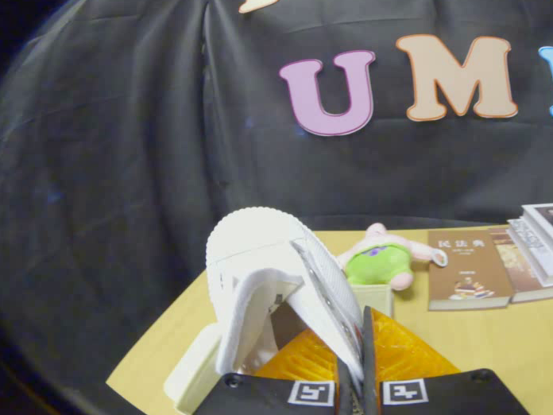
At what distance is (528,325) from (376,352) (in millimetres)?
464

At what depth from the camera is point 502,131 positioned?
0.545m

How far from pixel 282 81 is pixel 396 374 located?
94.3cm

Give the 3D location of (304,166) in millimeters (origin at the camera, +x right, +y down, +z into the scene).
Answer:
(95, -165, 910)

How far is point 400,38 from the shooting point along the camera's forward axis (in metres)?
0.580

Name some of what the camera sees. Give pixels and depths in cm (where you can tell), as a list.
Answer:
- white shoe (273,274)
- orange-lidded storage box (400,358): 7.9 cm
- plush toy (380,258): 44.9 cm

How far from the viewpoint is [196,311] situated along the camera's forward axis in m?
0.585

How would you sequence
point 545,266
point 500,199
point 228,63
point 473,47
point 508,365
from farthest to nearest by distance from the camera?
point 228,63
point 500,199
point 473,47
point 545,266
point 508,365

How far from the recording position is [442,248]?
51.8cm

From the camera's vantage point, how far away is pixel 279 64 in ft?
2.624

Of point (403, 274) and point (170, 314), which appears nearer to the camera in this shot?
point (403, 274)

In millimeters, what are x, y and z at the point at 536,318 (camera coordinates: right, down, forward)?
(455, 251, 254)

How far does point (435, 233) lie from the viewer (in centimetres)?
58.1

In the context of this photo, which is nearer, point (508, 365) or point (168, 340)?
point (508, 365)

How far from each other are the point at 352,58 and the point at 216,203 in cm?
79.5

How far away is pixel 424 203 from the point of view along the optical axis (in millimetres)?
770

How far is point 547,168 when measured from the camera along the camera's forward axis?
0.493m

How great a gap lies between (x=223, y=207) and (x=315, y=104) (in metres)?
0.592
